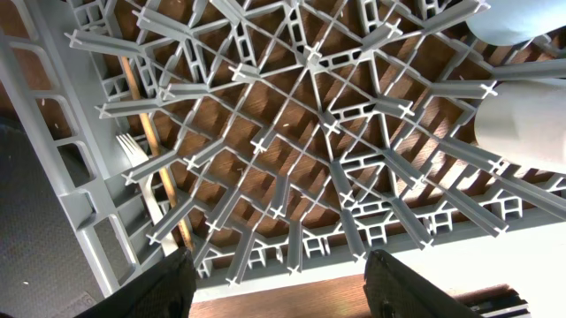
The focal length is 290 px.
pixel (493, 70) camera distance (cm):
25.0
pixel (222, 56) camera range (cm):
26.3
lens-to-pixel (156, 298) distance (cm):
6.7
